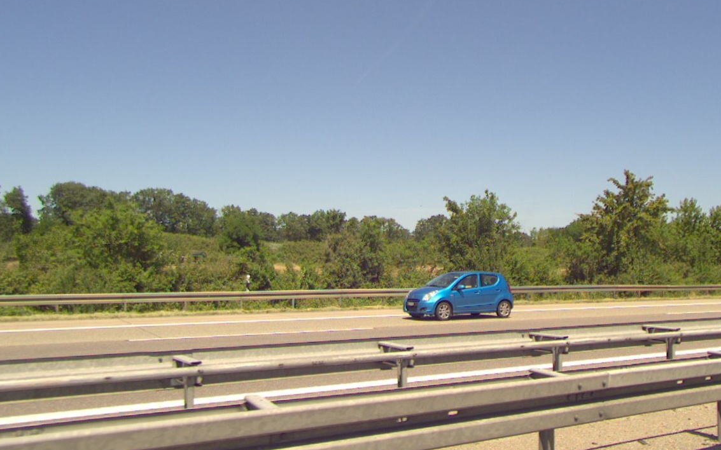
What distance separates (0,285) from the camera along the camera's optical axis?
21.6 meters

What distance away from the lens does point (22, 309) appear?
19307mm

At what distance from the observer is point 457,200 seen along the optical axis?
32363mm

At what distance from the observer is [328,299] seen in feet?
89.8

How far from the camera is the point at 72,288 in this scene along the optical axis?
22.4m

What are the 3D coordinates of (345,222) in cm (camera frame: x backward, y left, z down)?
(-3026, 70, -9)

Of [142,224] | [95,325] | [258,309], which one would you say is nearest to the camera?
[95,325]

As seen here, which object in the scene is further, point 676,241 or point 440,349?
point 676,241

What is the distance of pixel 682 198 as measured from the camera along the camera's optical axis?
1748 inches

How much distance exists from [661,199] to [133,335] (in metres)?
32.7

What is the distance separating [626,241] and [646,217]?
1899mm

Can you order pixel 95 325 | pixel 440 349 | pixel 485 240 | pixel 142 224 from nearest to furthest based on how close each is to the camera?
1. pixel 440 349
2. pixel 95 325
3. pixel 142 224
4. pixel 485 240

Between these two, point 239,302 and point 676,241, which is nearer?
point 239,302

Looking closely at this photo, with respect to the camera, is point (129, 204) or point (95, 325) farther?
point (129, 204)

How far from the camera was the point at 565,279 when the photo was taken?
33.0 metres

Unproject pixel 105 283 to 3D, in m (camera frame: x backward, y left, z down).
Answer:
(-23.13, 9.30, 2.09)

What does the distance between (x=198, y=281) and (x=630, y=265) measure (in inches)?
967

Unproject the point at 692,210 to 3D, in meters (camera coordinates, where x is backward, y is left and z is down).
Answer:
(-43.57, -23.41, -1.00)

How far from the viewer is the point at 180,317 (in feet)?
58.1

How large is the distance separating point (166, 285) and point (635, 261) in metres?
26.4

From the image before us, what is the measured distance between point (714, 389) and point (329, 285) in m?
20.2

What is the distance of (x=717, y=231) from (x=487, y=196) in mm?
19913

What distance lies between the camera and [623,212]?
36030 millimetres
